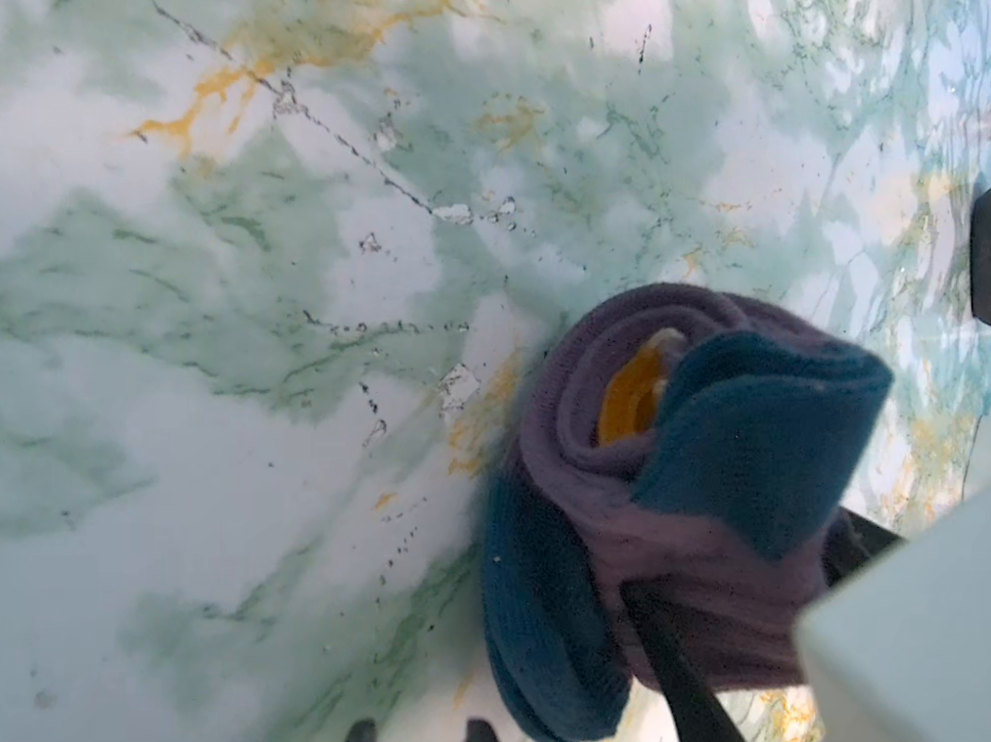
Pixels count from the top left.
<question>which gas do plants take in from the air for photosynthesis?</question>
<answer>carbon dioxide</answer>
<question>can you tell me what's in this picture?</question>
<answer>a gripper is holding a rolled-up bundle of purple and teal knit fabric, which looks like socks, over a green, white and yellow marble-patterned surface.</answer>
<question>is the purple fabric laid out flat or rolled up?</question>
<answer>it's rolled up into a bundle.</answer>
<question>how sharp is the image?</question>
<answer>a bit soft and grainy</answer>
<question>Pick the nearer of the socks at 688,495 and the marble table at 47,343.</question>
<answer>The marble table.</answer>
